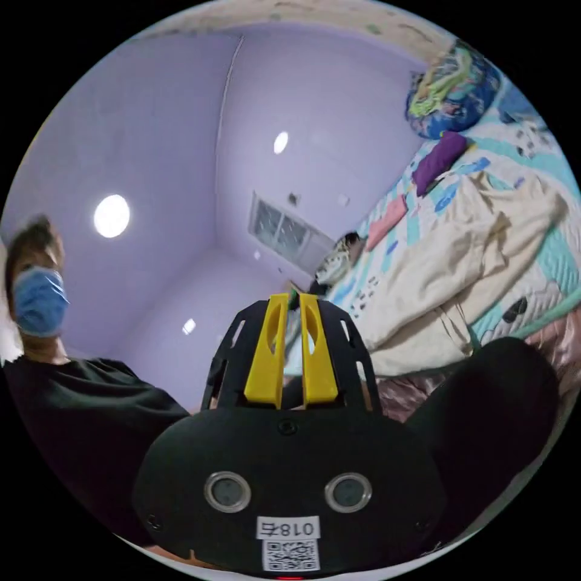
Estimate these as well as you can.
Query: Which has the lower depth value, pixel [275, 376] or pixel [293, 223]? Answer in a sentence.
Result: Of pixel [275, 376] and pixel [293, 223], the one in front from the camera's view is pixel [275, 376].
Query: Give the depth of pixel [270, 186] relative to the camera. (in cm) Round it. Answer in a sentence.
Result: From the look of it, pixel [270, 186] is 186 cm from the camera.
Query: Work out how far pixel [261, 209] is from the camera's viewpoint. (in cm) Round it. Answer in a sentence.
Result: Relative to the camera, pixel [261, 209] sits at a depth of 220 cm.
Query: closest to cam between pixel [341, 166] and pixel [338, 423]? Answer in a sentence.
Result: Looking at pixel [341, 166] and pixel [338, 423], the camera sits closer to pixel [338, 423].
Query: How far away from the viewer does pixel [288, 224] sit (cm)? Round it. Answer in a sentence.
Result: From the lens, pixel [288, 224] is about 216 cm away.
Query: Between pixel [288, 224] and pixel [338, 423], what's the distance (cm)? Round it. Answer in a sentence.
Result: The real-world distance between pixel [288, 224] and pixel [338, 423] is approximately 234 cm.
